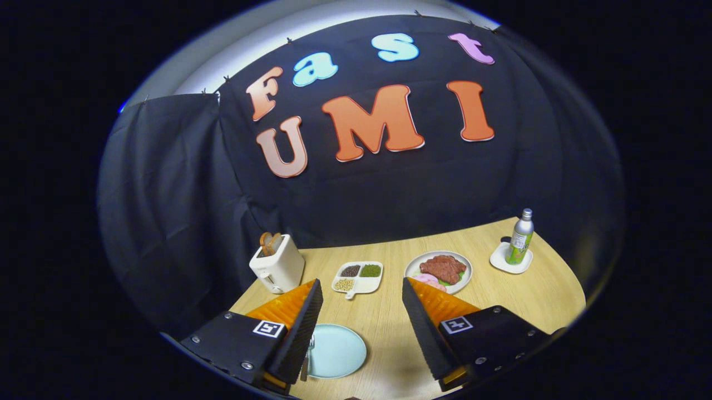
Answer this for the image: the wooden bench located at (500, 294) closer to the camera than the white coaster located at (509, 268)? yes
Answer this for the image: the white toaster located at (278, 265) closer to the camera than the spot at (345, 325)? no
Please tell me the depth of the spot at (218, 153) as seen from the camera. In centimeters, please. 86.8 cm
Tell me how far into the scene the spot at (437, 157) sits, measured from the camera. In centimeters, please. 65.9 cm
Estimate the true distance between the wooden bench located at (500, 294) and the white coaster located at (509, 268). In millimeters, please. 116 mm
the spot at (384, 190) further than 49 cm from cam yes
